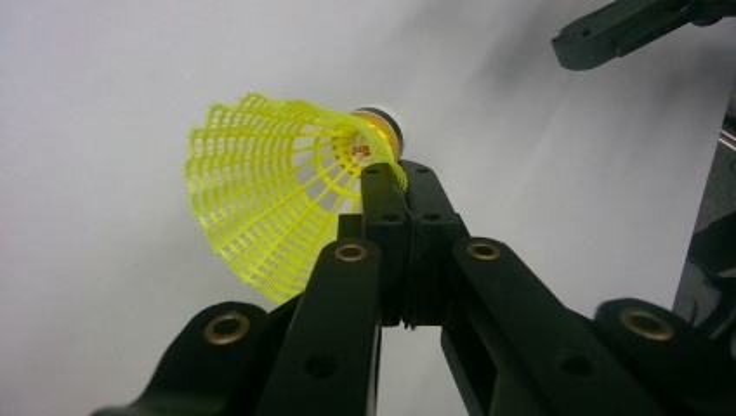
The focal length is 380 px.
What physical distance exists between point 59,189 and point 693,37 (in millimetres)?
382

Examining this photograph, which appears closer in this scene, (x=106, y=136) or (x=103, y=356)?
(x=103, y=356)

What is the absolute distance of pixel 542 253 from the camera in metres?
0.185

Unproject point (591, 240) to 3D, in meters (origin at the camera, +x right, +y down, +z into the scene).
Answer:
(0.115, 0.017, 0.191)

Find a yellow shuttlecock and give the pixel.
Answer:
(268, 189)

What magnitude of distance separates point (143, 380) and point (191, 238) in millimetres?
59

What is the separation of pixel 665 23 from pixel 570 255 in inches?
4.14

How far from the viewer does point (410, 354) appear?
162 millimetres

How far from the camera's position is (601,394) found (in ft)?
0.148

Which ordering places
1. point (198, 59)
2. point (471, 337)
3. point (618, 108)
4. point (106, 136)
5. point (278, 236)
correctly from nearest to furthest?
point (471, 337) < point (278, 236) < point (106, 136) < point (198, 59) < point (618, 108)

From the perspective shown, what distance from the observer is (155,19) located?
204mm

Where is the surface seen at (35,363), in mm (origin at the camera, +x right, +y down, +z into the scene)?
(-128, 61, 145)

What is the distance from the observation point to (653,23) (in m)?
0.130

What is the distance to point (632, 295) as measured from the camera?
18.4 centimetres

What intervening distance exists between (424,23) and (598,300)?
0.180 metres

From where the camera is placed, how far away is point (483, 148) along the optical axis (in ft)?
0.660

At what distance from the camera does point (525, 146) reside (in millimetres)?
205
